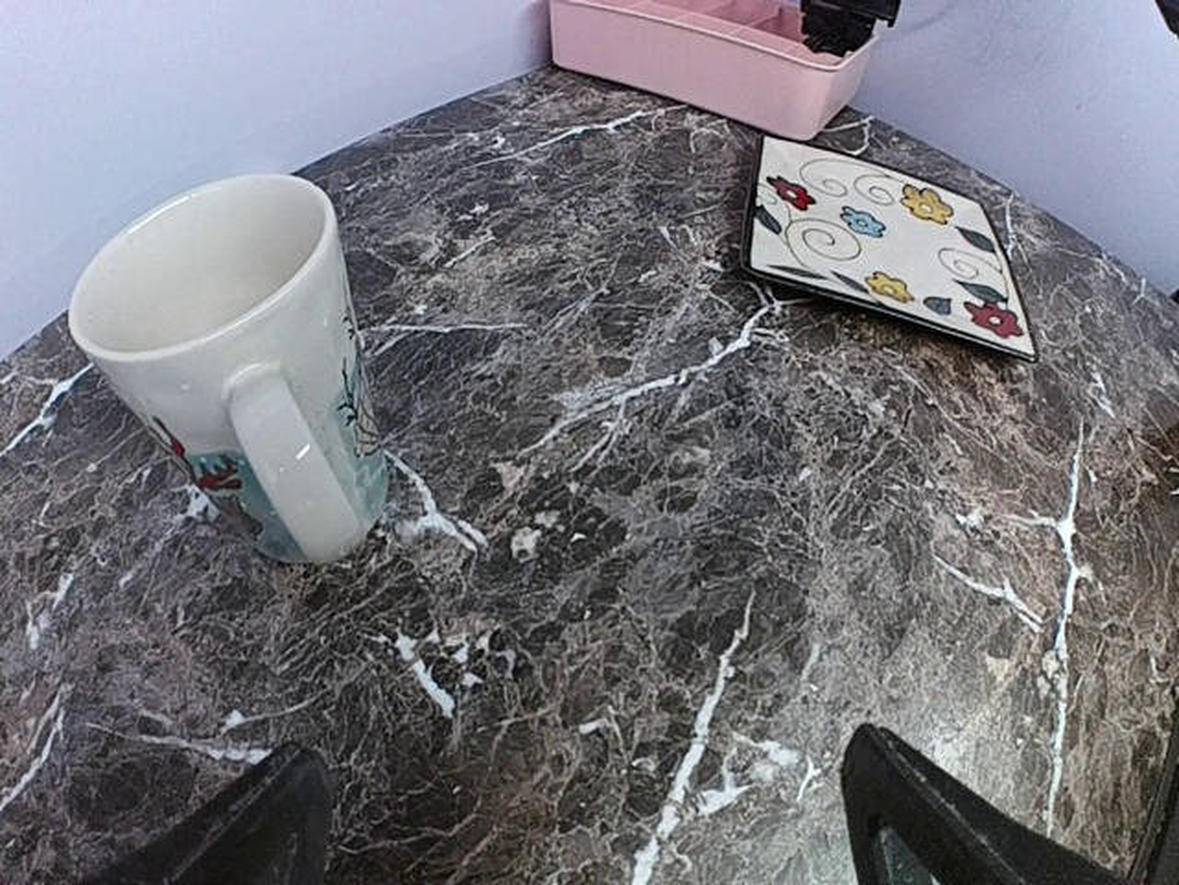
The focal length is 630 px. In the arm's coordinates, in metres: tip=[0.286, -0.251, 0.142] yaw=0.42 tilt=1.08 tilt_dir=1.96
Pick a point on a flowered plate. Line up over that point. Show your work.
Flowered plate: at (850, 229)
Going straight down, the gripper lands at: (568, 828)
Gap right in the image ≈ 0.203 m
Gap up in the image ≈ 0.358 m
Image right, in the arm's axes = (cos(yaw), sin(yaw)) = (cos(0.42), sin(0.42)) = (0.913, 0.408)
Image up, in the arm's axes = (-sin(yaw), cos(yaw)) = (-0.408, 0.913)
Move = gap right × image right + gap up × image up = 0.203 × (0.913, 0.408) + 0.358 × (-0.408, 0.913) = (0.039, 0.410) m
Goal = tip + move = (0.286, -0.251) + (0.039, 0.410) = (0.325, 0.159) m
Length of the move = √(0.039² + 0.410²) = 0.412 m
Lined up before moving (within 0.02 m)? 0.412 ≥ 0.02, so no
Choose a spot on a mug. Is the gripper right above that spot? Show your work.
Mug: at (177, 294)
Going straight down, the gripper lands at: (568, 828)
Gap right in the image ≈ -0.148 m
Gap up in the image ≈ 0.154 m
Image right, in the arm's axes = (cos(yaw), sin(yaw)) = (cos(0.42), sin(0.42)) = (0.913, 0.408)
Image up, in the arm's axes = (-sin(yaw), cos(yaw)) = (-0.408, 0.913)
Move = gap right × image right + gap up × image up = -0.148 × (0.913, 0.408) + 0.154 × (-0.408, 0.913) = (-0.198, 0.080) m
Goal = tip + move = (0.286, -0.251) + (-0.198, 0.080) = (0.088, -0.171) m
Length of the move = √((-0.198)² + 0.080²) = 0.214 m
Lined up (within 0.02 m)? 0.214 ≥ 0.02, so no
